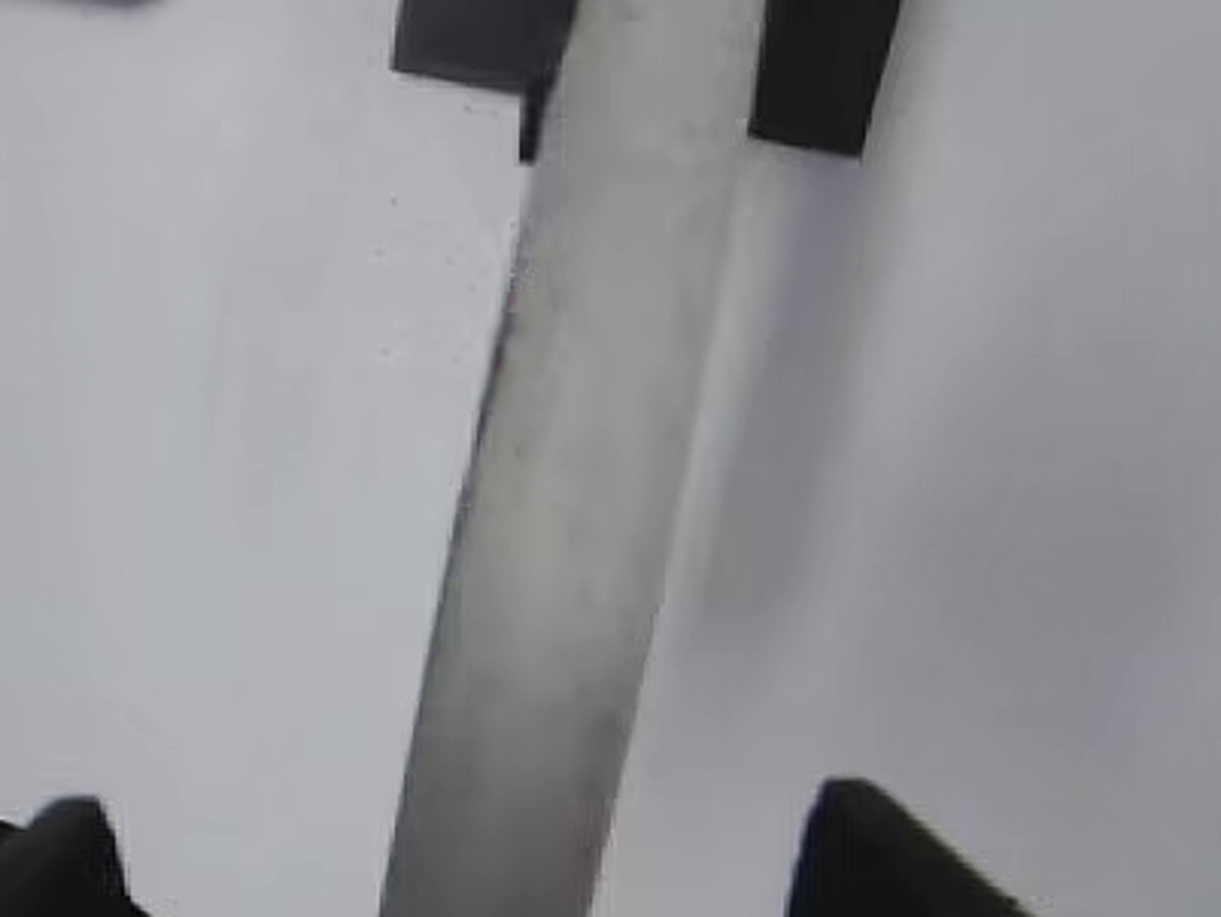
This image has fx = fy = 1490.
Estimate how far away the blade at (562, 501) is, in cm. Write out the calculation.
Actual size ≈ 1.8 cm
Opposite edges: (467, 482), (672, 525)
Apparent size = sqrt((672 - 467)^2 + (525 - 482)^2) = 209 px
Distance from the camera = focal length * actual size / apparent size = 1490 * 1.8 / 209 = 12.8 cm
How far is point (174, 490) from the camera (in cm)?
27.6
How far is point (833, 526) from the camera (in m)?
0.27
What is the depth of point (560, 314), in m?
0.12
